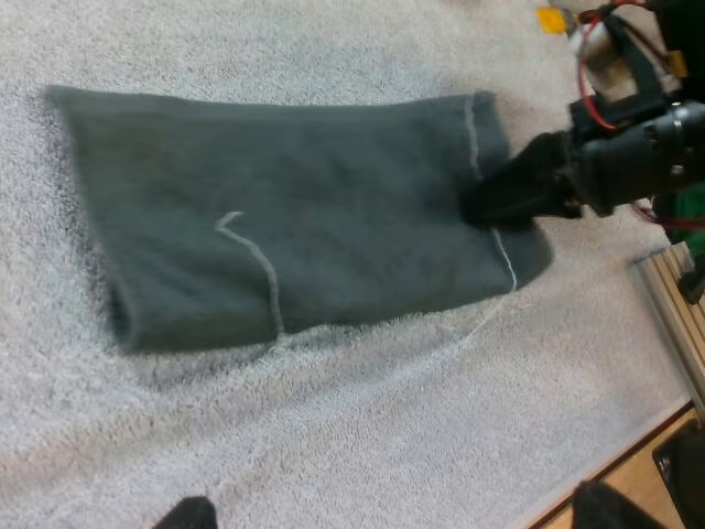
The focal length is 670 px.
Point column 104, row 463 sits 296 millimetres from the camera.
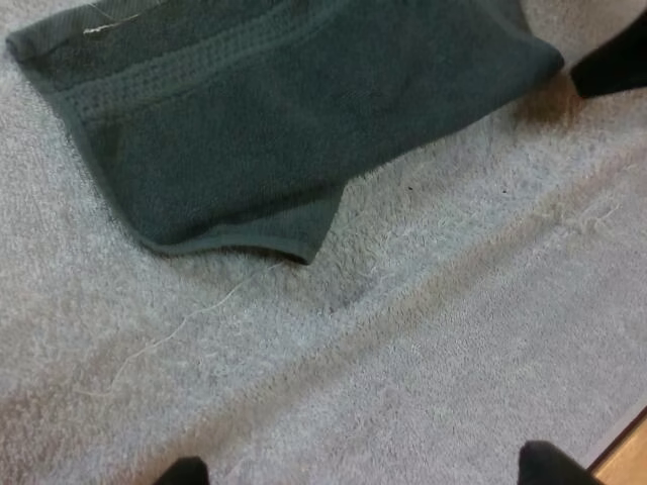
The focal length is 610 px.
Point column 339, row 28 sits 386 millimetres from the camera.
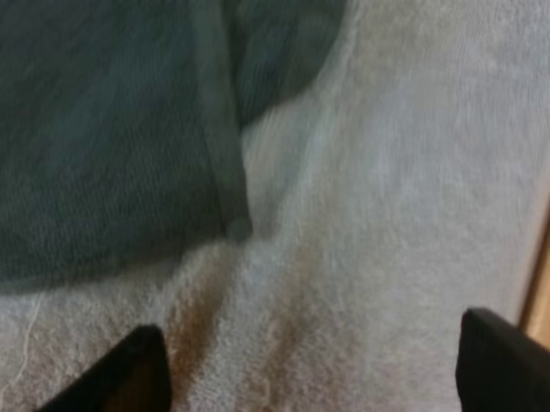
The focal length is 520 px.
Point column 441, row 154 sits 257 millimetres from the camera.
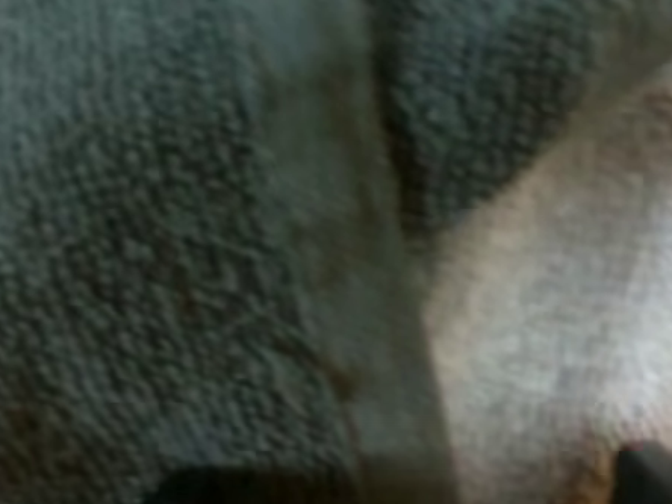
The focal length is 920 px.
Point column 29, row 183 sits 116 millimetres from the camera.
